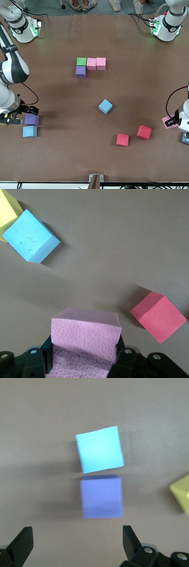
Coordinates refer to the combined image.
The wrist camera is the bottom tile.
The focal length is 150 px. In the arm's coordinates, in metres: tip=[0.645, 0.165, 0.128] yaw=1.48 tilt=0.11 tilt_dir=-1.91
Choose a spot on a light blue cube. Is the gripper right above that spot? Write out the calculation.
Light blue cube: at (99, 449)
Going straight down, the gripper lands at: (85, 507)
Gap right in the image ≈ 0.023 m
Gap up in the image ≈ 0.088 m
Image right, in the arm's axes = (cos(yaw), sin(yaw)) = (cos(1.48), sin(1.48)) = (0.091, 0.996)
Image up, in the arm's axes = (-sin(yaw), cos(yaw)) = (-0.996, 0.091)
Move = gap right * image right + gap up * image up = 0.023 * (0.091, 0.996) + 0.088 * (-0.996, 0.091) = (-0.086, 0.031) m
Goal = tip + move = (0.645, 0.165) + (-0.086, 0.031) = (0.559, 0.196) m
Length of the move = sqrt((-0.086)^2 + 0.031^2) = 0.091 m
Lined up (within 0.02 m)? 0.091 >= 0.02, so no
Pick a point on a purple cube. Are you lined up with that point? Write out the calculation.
Purple cube: at (101, 497)
Going straight down, the gripper lands at: (85, 507)
Gap right in the image ≈ 0.026 m
Gap up in the image ≈ 0.017 m
Image right, in the arm's axes = (cos(yaw), sin(yaw)) = (cos(1.48), sin(1.48)) = (0.091, 0.996)
Image up, in the arm's axes = (-sin(yaw), cos(yaw)) = (-0.996, 0.091)
Move = gap right * image right + gap up * image up = 0.026 * (0.091, 0.996) + 0.017 * (-0.996, 0.091) = (-0.015, 0.027) m
Goal = tip + move = (0.645, 0.165) + (-0.015, 0.027) = (0.630, 0.192) m
Length of the move = sqrt((-0.015)^2 + 0.027^2) = 0.031 m
Lined up (within 0.02 m)? 0.031 >= 0.02, so no
